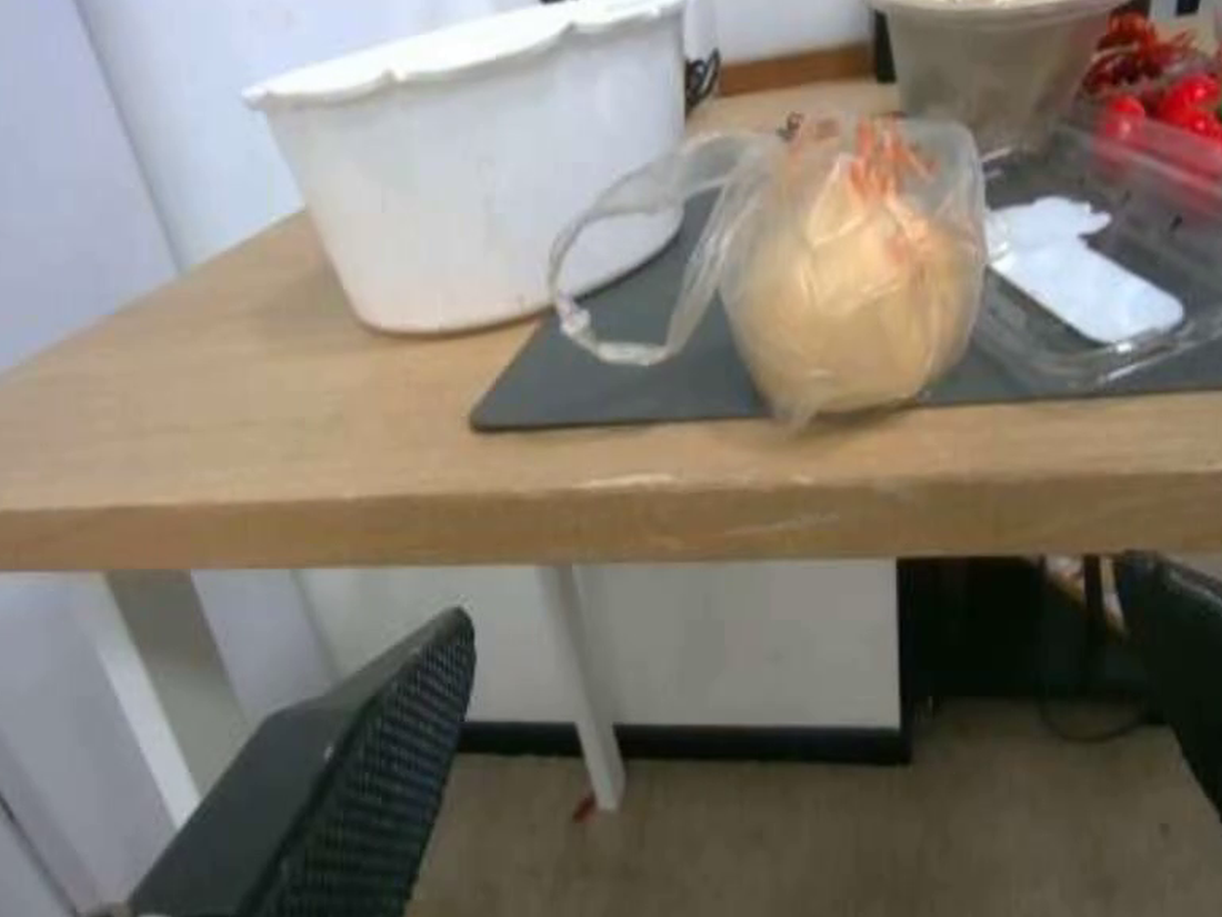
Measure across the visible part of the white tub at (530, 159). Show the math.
Physical size ≈ 18.5 cm
Opposite edges: (312, 217), (683, 119)
Apparent size = √((683 - 312)² + (217 - 119)²) = 384 px
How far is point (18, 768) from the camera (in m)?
0.768
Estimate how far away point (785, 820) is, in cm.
103.7
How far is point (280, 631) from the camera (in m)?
1.123
